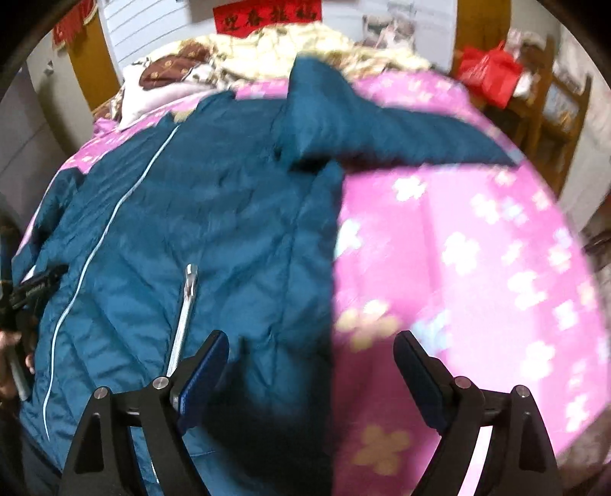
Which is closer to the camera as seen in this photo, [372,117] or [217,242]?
[217,242]

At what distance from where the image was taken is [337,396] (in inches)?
5.38

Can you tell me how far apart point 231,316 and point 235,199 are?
0.131m

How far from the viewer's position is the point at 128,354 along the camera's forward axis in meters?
0.137

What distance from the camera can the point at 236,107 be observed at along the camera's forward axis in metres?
0.376

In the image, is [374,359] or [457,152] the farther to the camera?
[457,152]

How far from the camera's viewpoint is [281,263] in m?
0.168

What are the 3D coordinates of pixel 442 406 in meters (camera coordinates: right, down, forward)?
(0.045, 0.045, 0.059)

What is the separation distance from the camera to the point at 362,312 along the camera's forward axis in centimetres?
16.8

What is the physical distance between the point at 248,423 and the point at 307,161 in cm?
23.2

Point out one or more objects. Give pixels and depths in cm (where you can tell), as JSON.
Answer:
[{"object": "cover", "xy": [477, 248], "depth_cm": 19.0}, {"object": "red bag", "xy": [489, 73]}]

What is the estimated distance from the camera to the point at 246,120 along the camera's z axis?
1.133 ft

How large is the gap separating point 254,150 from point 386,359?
30.4cm

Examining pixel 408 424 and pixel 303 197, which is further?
pixel 303 197

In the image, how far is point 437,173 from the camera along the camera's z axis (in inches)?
10.13

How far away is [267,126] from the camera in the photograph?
0.330 m

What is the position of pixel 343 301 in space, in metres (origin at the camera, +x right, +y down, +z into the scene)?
(0.026, 0.023, 0.173)

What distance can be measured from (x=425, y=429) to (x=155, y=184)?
0.425m
